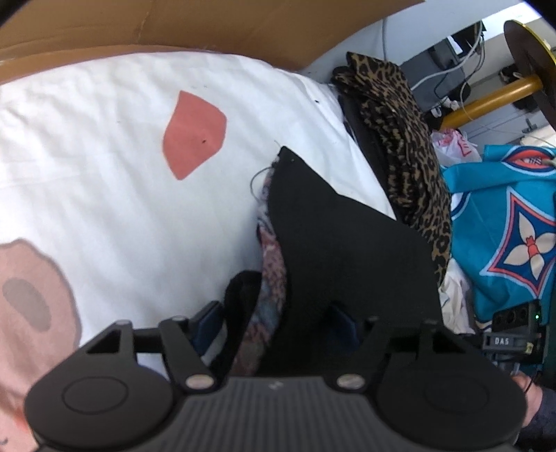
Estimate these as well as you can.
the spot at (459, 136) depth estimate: 0.489 meters.
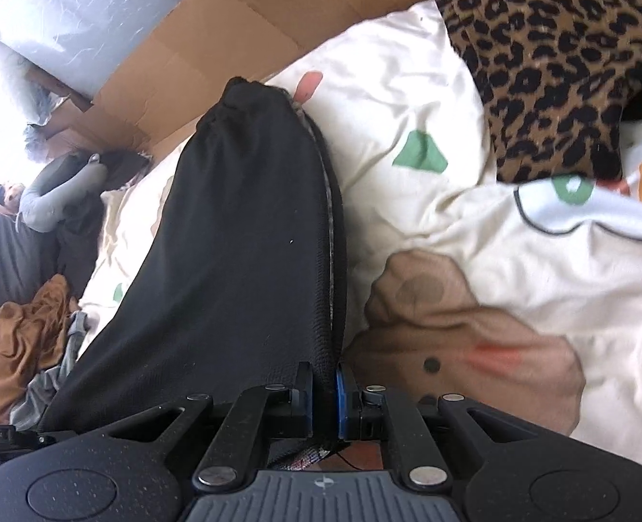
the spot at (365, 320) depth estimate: 0.255 meters.
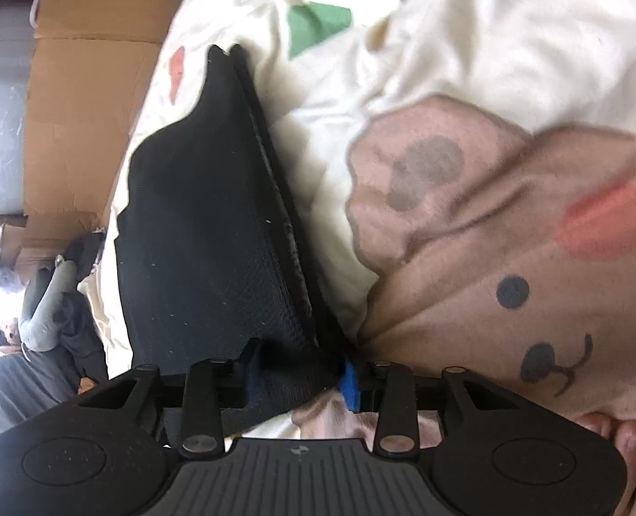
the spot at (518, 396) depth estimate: 0.067 meters.
